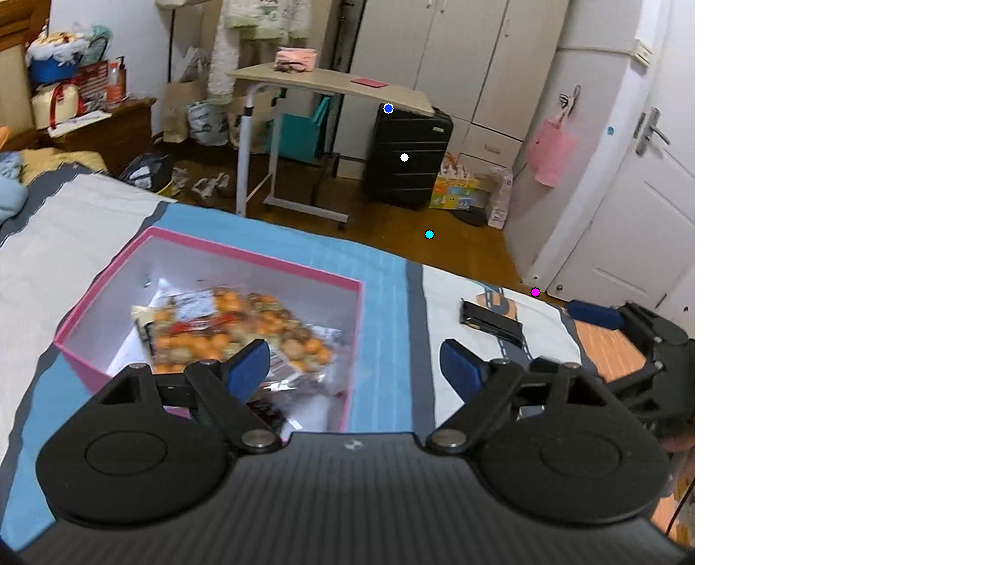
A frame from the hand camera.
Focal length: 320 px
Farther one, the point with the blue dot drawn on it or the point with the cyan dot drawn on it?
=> the point with the cyan dot drawn on it
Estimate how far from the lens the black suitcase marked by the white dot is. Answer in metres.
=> about 1.492 m
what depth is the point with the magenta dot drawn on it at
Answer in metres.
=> about 1.384 m
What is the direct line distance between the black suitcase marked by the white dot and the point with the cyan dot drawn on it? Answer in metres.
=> about 0.394 m
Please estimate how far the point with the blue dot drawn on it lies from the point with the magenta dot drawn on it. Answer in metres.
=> about 1.105 m
